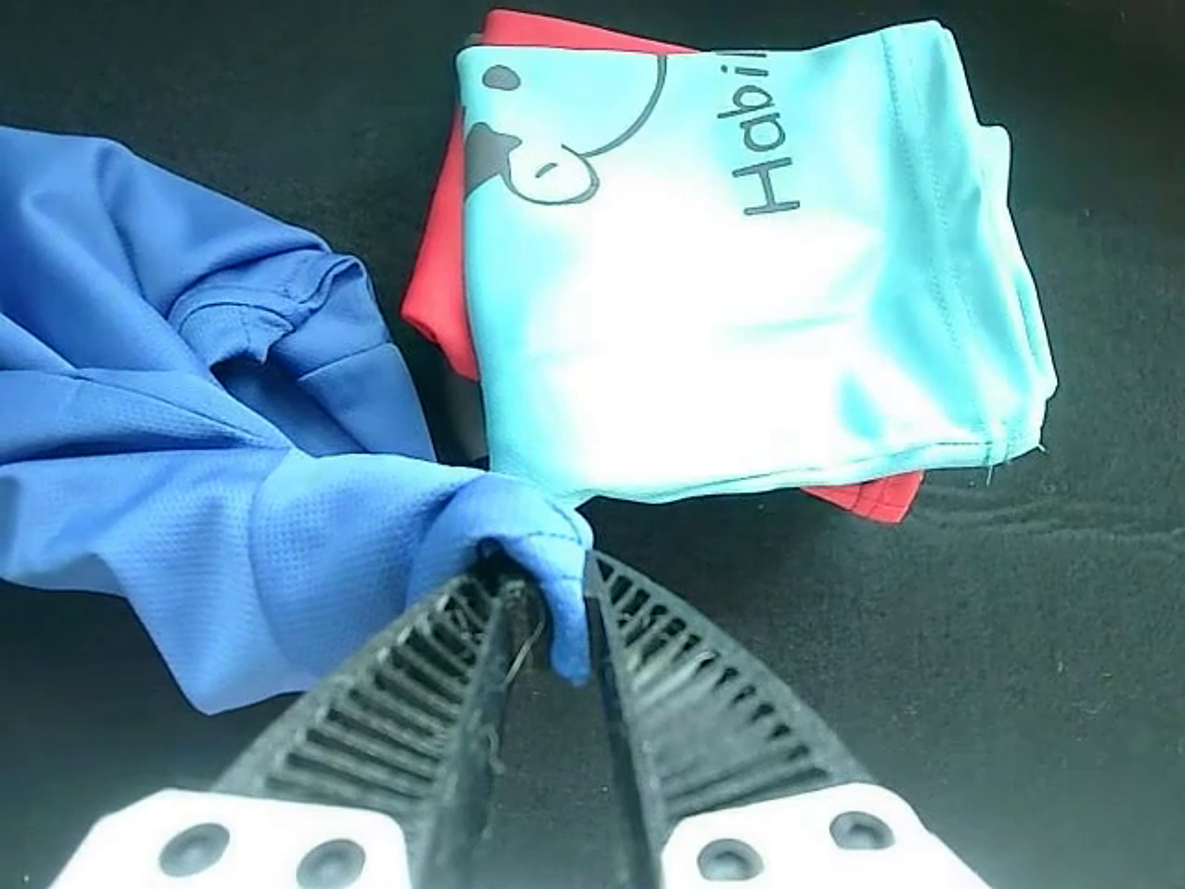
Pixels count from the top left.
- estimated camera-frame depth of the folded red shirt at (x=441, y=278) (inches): 9.5
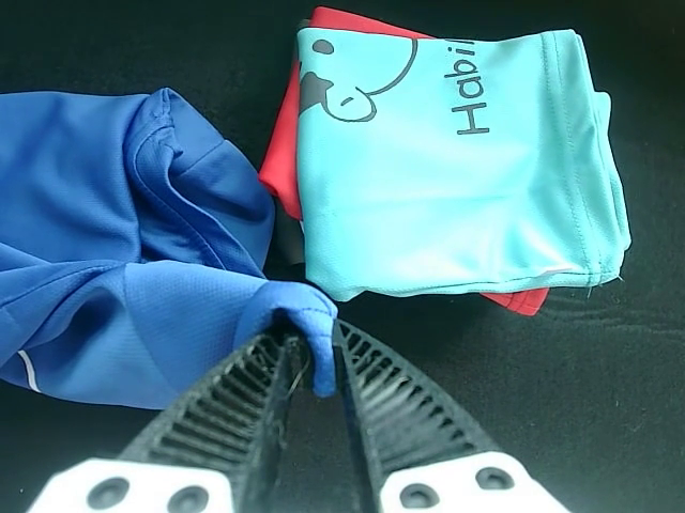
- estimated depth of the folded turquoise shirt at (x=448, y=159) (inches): 9.9
